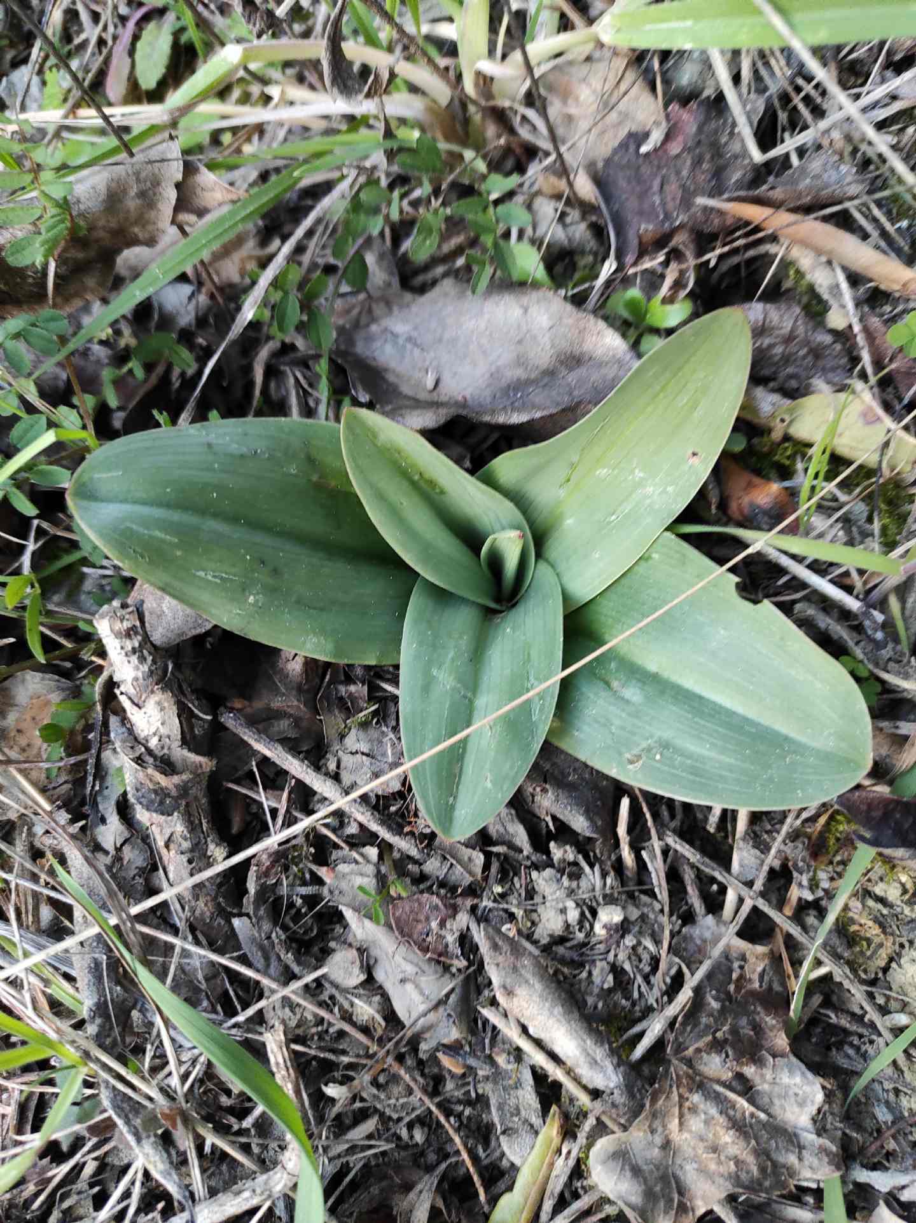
Exceeds 3 cm in width: the broad green leaf at pixel (251, 532)? -> yep
Exceeds 4 cm in width: the small seedling at pixel (648, 316)? -> nope
Exceeds 2 cm in width: the brown fallen leaf at pixel (485, 358)? -> yep
Exceeds 1 cm in width: the broken bark piece at pixel (164, 766)? -> yep
Do you know how wide the blade of grass at pixel (194, 251) is? -> 0.6 cm
Compute the real length of the broken bark piece at pixel (164, 766). -> 9.1 cm
